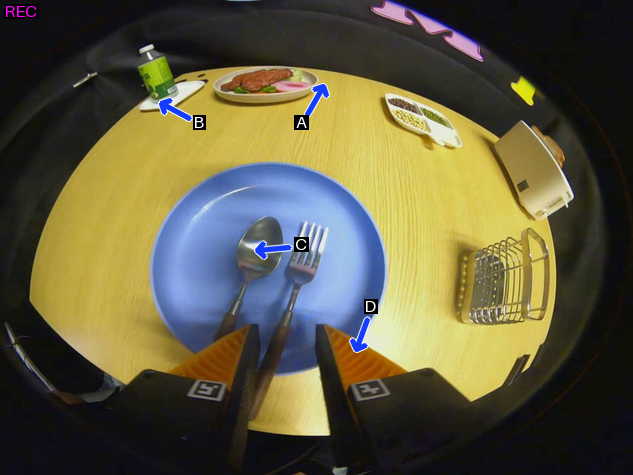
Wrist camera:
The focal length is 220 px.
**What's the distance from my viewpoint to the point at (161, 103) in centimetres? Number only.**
28.9

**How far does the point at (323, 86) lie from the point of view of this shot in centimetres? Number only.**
36.3

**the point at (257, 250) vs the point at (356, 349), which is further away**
point at (257, 250)

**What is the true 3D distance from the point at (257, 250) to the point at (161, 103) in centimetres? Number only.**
46.6

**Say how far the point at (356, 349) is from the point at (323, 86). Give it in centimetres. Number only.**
52.0

